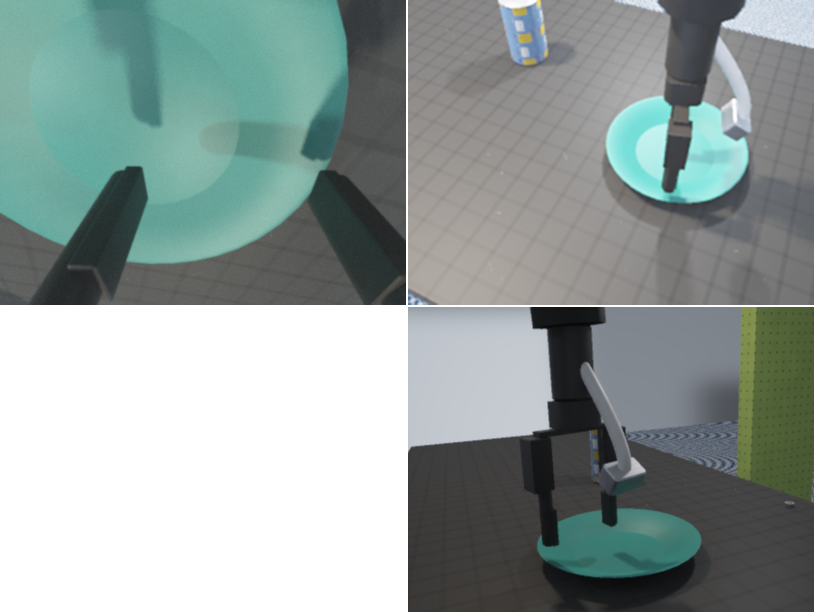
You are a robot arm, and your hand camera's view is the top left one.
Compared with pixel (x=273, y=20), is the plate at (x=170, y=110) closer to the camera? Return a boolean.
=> False
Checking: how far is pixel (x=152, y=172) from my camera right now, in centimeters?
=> The camera is 13.1 centimeters from pixel (x=152, y=172).
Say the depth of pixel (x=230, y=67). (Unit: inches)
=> Roughly 3.7 inches from the viewpoint.
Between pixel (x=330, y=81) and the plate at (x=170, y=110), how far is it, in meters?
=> Around 0.074 meters, point to point.
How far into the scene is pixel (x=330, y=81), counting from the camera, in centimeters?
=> Around 8.2 centimeters.
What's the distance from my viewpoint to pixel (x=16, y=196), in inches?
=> That's 4.9 inches.
